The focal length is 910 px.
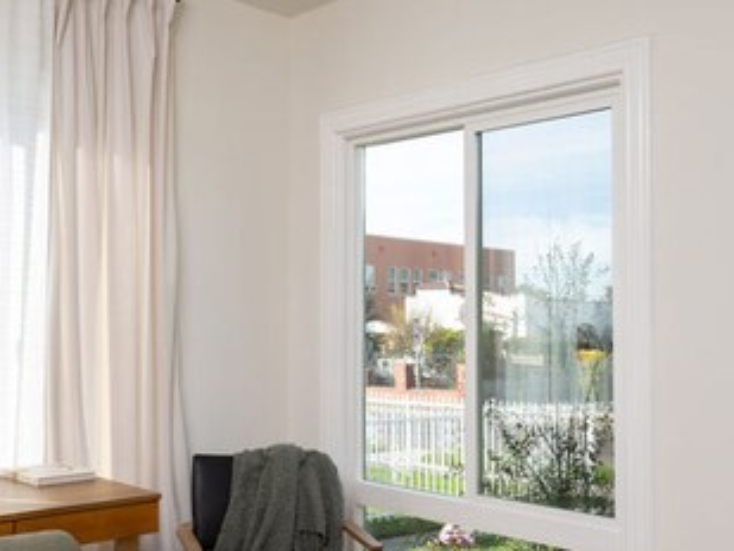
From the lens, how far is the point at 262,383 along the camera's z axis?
148 inches

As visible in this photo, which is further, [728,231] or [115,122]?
[115,122]

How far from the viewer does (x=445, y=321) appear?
11.2 feet

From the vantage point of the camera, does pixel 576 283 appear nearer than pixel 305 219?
Yes

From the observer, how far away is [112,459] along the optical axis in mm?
3152

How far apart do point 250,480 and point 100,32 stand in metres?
1.66

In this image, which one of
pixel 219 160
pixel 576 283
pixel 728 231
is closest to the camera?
pixel 728 231

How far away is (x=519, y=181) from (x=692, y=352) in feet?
3.04

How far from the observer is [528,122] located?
10.3 ft

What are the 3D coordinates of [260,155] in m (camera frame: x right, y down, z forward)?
(-0.45, -0.49, 3.83)

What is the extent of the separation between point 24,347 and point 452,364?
4.97 feet

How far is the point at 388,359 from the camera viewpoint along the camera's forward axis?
362 centimetres

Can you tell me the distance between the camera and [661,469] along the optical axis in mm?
2601

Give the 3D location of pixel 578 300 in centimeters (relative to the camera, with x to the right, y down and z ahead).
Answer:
(69, 9, 298)

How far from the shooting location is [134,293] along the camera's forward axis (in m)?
3.26

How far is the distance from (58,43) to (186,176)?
2.23ft

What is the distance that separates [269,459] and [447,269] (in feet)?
3.18

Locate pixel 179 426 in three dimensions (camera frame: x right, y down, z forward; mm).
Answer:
(-716, 577, 3407)

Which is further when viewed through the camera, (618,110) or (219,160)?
(219,160)

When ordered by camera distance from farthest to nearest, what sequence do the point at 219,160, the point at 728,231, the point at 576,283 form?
the point at 219,160 → the point at 576,283 → the point at 728,231

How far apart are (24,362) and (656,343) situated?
202cm

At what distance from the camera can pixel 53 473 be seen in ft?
8.89

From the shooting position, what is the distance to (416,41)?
3.42m
